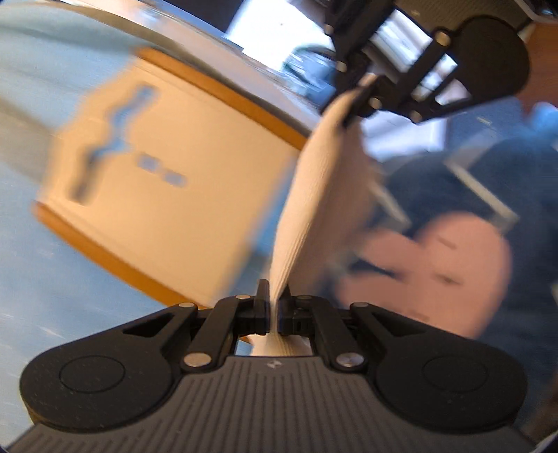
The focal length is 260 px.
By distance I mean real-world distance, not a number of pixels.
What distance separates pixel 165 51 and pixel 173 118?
0.141 metres

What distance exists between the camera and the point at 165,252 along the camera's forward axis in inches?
13.77

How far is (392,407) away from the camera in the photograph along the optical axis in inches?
1.59

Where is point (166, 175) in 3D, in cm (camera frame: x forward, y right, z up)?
(34.6, -15.4, 6.6)

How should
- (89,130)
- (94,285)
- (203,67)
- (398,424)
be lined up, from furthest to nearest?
(203,67) > (94,285) > (89,130) > (398,424)

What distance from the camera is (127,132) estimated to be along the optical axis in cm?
30.9

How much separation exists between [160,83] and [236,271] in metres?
0.309

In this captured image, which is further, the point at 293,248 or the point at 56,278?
the point at 56,278

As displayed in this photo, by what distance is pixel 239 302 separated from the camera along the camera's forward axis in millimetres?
102

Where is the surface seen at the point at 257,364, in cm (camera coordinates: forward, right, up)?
(5.8, -0.4, -3.5)

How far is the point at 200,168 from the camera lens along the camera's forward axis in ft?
1.216

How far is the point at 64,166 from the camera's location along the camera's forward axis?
266mm

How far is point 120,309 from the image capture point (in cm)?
33.8

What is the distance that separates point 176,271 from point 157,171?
14.7cm

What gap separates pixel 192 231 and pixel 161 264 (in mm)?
68

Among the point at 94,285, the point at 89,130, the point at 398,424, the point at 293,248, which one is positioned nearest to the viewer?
the point at 398,424

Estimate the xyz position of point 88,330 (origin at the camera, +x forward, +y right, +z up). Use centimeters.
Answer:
(30.0, -28.7, -16.8)

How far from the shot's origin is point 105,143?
294 millimetres

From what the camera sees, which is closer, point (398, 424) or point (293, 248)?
point (398, 424)

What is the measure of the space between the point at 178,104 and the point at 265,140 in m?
0.151

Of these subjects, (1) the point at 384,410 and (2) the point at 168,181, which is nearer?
(1) the point at 384,410

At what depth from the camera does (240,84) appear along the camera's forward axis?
1.358 ft

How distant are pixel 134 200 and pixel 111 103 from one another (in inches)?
5.92
